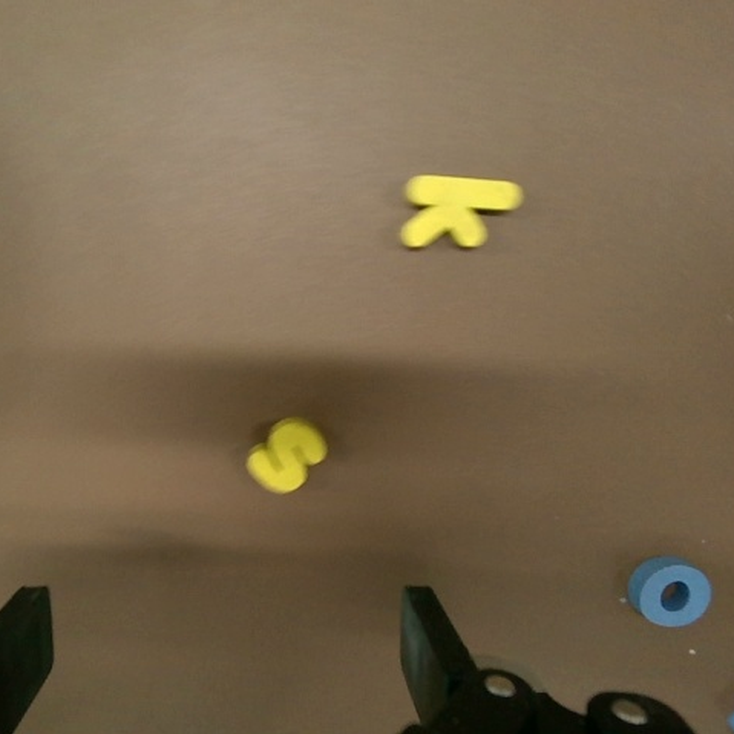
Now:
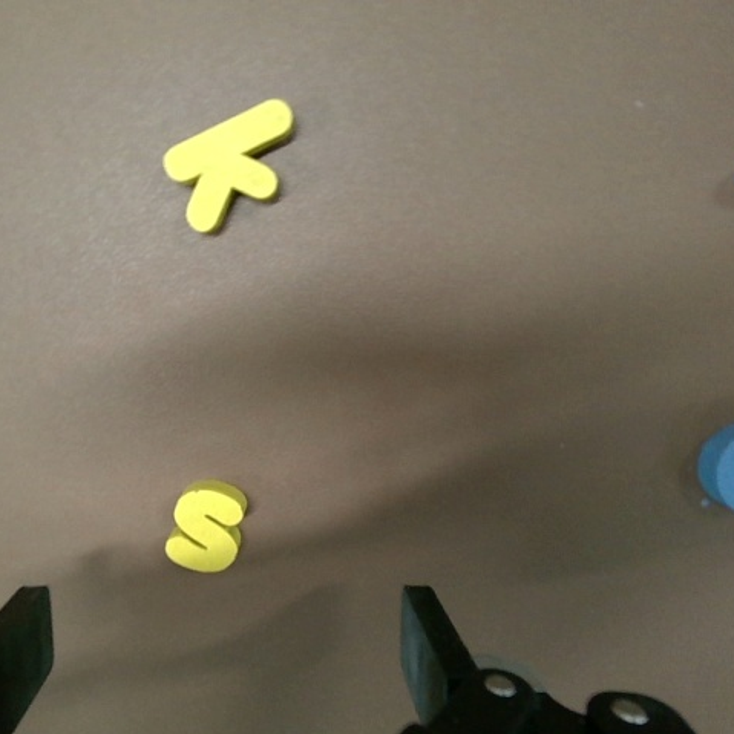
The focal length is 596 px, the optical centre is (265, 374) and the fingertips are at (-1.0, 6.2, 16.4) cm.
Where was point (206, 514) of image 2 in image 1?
[296, 446]
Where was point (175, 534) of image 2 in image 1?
[261, 449]
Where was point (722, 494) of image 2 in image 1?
[640, 599]
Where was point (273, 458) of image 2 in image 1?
[361, 430]
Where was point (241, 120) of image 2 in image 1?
[482, 184]
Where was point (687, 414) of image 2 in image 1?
[648, 535]
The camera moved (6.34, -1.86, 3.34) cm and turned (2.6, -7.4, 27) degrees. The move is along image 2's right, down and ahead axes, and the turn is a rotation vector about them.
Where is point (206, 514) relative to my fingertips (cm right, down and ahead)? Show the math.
Same point in image 1: (296, 446)
Lens distortion: small
With the camera's turn undone = (296, 446) rotated by (-2.6, 7.4, -27) degrees = (408, 434)
Shift in x = 408 - 206 = 202 px
Pixels from centre = 408 - 265 = 143 px
Depth = (focal length * move right - pixels from centre * move ahead) / shift = (596 * 6.34 - 143 * 3.34) / 202 = (3778.64 - 477.62) / 202 = 3301.02 / 202 = 16.3 cm
Right of the camera = (x - centre x) * depth / focal length = (206 - 265) * 16.3 / 596 = -1.6 cm
Down from the camera = (y - centre y) * depth / focal length = (514 - 374) * 16.3 / 596 = 3.8 cm
Offset = (right, down, depth) - fingertips = (-1.6, 3.8, 16.3) - (-1.0, 6.2, 16.4) = (-0.6, -2.4, -0.1) cm
Would the fingertips close on that exact spot? no
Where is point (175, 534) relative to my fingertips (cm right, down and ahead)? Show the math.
Same point in image 1: (261, 449)
Lens distortion: small
With the camera's turn undone = (261, 449) rotated by (-2.6, 7.4, -27) degrees = (377, 452)
Shift in x = 377 - 175 = 202 px
Pixels from centre = 377 - 265 = 112 px
Depth = (focal length * move right - pixels from centre * move ahead) / shift = (596 * 6.34 - 112 * 3.34) / 202 = (3778.64 - 374.08) / 202 = 3404.56 / 202 = 16.9 cm
Right of the camera = (x - centre x) * depth / focal length = (175 - 265) * 16.9 / 596 = -2.6 cm
Down from the camera = (y - centre y) * depth / focal length = (534 - 374) * 16.9 / 596 = 4.5 cm
Offset = (right, down, depth) - fingertips = (-2.6, 4.5, 16.9) - (-1.0, 6.2, 16.4) = (-1.6, -1.7, 0.5) cm
Would the fingertips close on that exact spot? maybe
